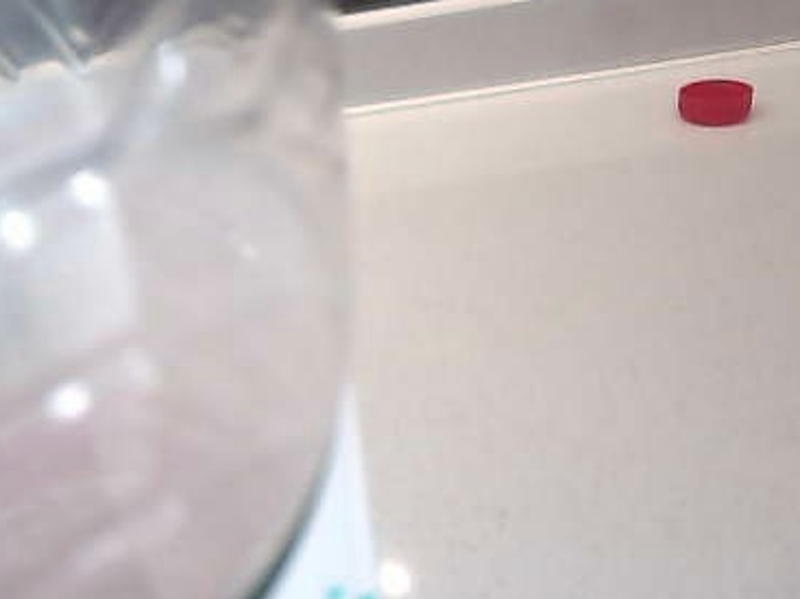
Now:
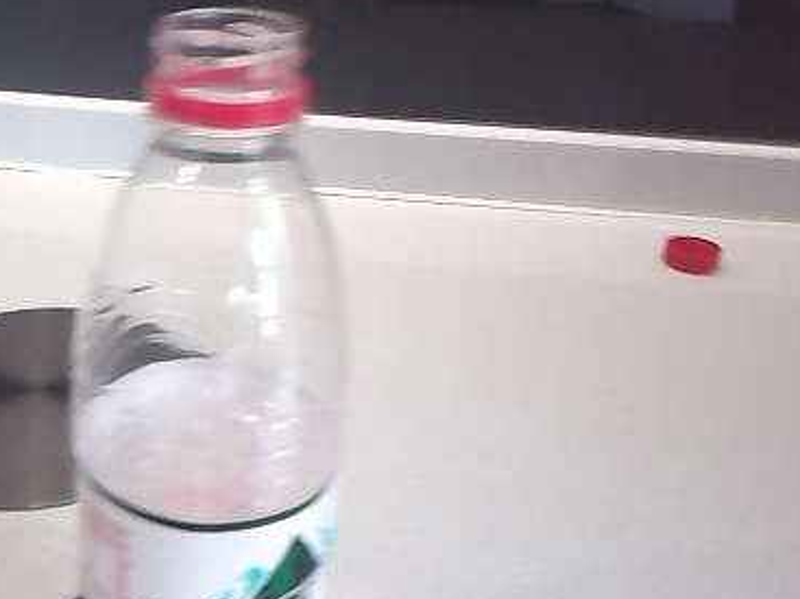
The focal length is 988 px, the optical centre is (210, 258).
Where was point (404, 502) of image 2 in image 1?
[448, 544]
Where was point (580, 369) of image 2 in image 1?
[629, 281]
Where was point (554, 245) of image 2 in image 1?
[542, 128]
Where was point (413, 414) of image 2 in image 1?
[427, 401]
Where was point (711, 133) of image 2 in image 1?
out of view
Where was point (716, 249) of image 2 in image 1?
[741, 88]
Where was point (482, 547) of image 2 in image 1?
[584, 596]
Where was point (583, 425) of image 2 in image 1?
[661, 361]
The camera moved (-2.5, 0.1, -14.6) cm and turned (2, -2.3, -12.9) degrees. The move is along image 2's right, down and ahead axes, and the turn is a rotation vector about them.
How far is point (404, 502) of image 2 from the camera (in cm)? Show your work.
Match in image 1: (448, 544)
Lens distortion: small
With the camera's turn undone = (448, 544) rotated by (-2, 2.3, 12.9) degrees = (418, 636)
Shift in y = 636 − 502 = 134 px
Pixels from centre = 636 − 258 = 378 px
Depth = (focal length × move down − pixels from centre × move ahead) / shift = (988 × 0.1 − 378 × (-14.6)) / 134 = (98.8 − (-5518.8)) / 134 = 5617.6 / 134 = 41.9 cm
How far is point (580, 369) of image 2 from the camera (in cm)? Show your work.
Match in image 1: (629, 281)
Lens distortion: small
With the camera's turn undone = (629, 281) rotated by (-2, 2.3, 12.9) degrees = (658, 415)
Shift in x = 658 − 580 = 78 px
Pixels from centre = 658 − 210 = 448 px
Depth = (focal length × move right − pixels from centre × move ahead) / shift = (988 × (-2.5) − 448 × (-14.6)) / 78 = (-2470 − (-6540.8)) / 78 = 4070.8 / 78 = 52.2 cm
